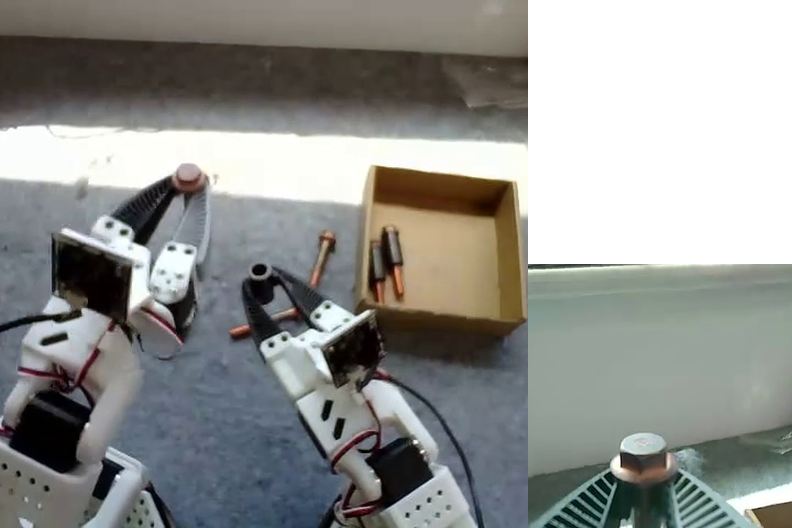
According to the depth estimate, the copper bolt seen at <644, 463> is 0.114 metres from the camera.
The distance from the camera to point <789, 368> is 0.594 metres.
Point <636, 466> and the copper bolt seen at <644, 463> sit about 0.003 metres from each other.
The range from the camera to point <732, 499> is 0.456 metres.
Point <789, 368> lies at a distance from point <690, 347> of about 0.186 metres.
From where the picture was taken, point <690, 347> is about 0.513 metres away.
